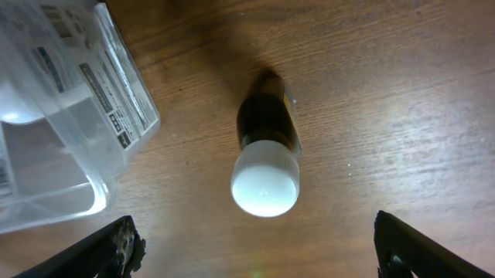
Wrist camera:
**What's the camera depth reading for the white cap seen at (265, 174)? In centimeters, please. Return JSON.**
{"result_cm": 10.3}

**in the cam frame, jaws up or down toward the white cap seen at (265, 174)
Return JSON.**
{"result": "up"}

**How far left/right must the TCP travel to sit in line with the white cap seen at (265, 174)? In centimeters, please. Return JSON. Count right as positive.**
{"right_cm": 0.8}

